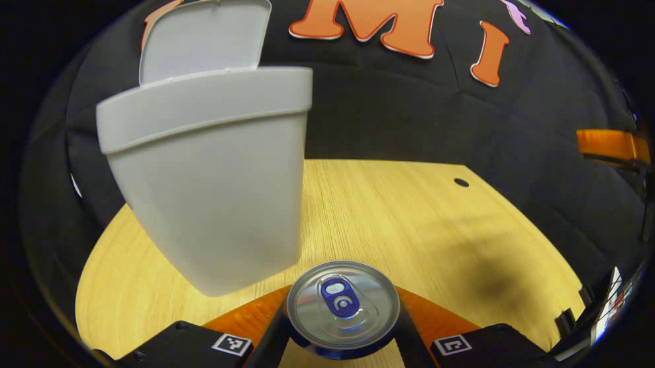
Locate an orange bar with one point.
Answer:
[613,145]

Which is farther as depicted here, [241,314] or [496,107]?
[496,107]

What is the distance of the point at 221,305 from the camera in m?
0.24

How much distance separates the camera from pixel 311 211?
1.480 feet

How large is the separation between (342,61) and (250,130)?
0.41 m

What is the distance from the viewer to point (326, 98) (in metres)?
0.51

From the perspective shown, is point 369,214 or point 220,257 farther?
point 369,214

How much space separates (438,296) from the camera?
0.26 metres

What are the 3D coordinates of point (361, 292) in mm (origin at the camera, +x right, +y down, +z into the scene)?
(20, 72, 108)

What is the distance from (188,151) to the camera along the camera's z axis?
0.475ft

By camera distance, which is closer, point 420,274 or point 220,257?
point 220,257

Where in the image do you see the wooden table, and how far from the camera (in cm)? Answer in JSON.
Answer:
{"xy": [418, 225], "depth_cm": 41.9}

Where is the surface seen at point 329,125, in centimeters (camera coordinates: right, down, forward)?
(0.4, -18.8, 57.7)

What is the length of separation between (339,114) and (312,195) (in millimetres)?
262

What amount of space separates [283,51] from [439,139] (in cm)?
57.6

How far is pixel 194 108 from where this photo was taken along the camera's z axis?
130 mm

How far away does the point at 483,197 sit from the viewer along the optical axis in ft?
1.77

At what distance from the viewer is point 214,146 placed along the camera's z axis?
158 millimetres

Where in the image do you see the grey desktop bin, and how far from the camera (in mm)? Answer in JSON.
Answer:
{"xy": [212, 179], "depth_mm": 172}

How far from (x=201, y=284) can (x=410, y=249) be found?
0.36 metres

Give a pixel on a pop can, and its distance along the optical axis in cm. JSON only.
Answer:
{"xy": [343, 308], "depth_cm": 9.8}
